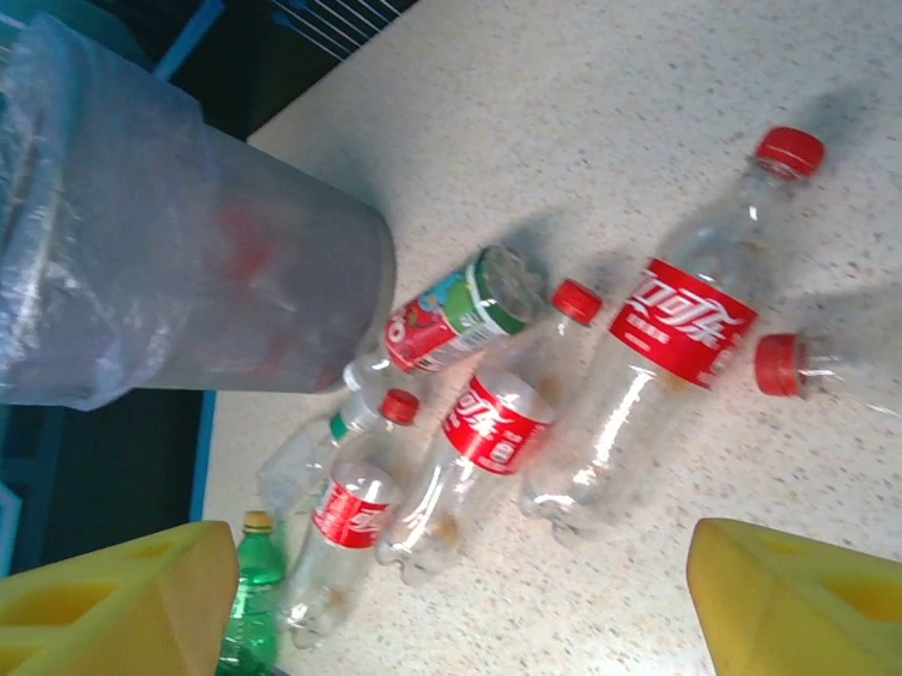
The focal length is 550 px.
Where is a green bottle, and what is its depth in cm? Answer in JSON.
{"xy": [248, 654], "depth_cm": 55.2}
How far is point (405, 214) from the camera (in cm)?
53.9
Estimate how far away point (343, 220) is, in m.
0.496
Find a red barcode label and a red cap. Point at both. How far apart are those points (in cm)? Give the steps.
Red barcode label: pixel (681, 323), depth ≈ 26.7 cm
Red cap: pixel (578, 302), depth ≈ 33.4 cm
Offset in the image plane ≈ 3.8 cm
Depth offset = 33.4 - 26.7 = 6.7 cm
Total distance = sqrt(offset in the image plane^2 + depth offset^2) = sqrt(3.8^2 + 6.7^2) = 7.7 cm
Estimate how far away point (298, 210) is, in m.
0.456
